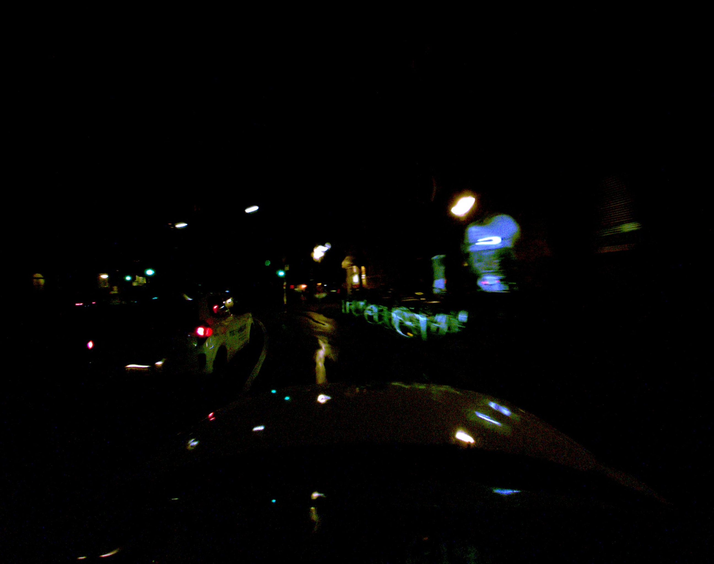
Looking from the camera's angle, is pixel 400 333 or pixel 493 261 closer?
pixel 400 333

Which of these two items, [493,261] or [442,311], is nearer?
[442,311]

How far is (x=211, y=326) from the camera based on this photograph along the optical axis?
409 cm

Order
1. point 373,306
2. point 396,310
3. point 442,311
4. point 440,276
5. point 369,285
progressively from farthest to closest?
point 369,285 > point 440,276 > point 373,306 > point 396,310 > point 442,311

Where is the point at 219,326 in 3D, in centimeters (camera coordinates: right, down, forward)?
(-233, 74, 438)

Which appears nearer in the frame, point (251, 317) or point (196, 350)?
point (196, 350)

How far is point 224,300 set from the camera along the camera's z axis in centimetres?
530

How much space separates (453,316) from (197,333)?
16.9ft

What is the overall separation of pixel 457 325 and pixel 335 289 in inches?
979

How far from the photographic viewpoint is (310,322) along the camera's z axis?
1042cm

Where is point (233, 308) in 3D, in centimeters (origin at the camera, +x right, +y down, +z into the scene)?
(-272, 58, 565)

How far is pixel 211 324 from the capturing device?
4.12 metres

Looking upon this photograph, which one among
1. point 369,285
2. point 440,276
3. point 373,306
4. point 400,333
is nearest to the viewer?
point 400,333

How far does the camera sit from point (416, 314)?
6411mm

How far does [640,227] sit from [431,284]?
8687 mm

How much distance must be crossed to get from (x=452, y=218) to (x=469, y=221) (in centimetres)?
113

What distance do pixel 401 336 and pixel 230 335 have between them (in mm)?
3785

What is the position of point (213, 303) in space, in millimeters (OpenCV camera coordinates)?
(-2596, 396, 4660)

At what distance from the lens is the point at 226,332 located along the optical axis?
14.9 ft

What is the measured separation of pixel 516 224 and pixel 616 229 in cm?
299

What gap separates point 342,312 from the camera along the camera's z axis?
12.0 metres

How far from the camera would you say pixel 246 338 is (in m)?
5.96

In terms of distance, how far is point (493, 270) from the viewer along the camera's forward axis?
10452 mm
